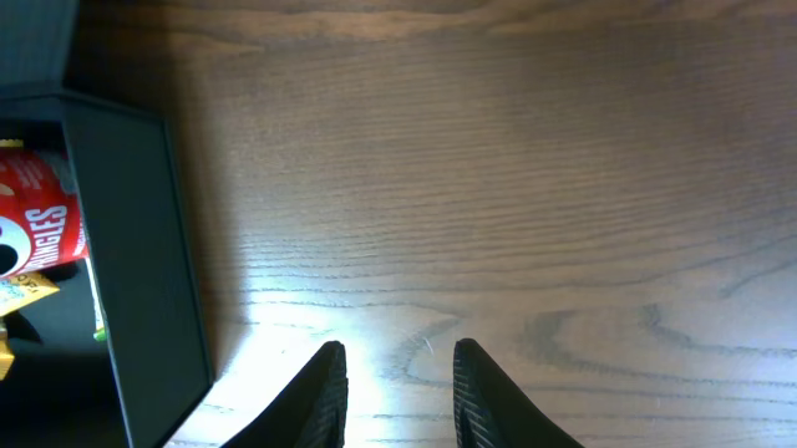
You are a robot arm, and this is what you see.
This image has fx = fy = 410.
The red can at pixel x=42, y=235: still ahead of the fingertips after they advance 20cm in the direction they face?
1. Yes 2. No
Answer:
2
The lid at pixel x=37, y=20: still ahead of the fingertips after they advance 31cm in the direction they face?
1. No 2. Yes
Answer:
1
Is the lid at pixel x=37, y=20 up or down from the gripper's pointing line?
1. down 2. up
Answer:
2
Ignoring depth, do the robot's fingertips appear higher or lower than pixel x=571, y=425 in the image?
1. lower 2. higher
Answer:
2
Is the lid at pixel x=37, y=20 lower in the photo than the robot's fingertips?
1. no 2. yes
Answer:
1
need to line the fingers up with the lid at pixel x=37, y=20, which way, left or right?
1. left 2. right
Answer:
1
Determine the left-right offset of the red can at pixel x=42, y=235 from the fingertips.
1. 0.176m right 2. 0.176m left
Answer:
2
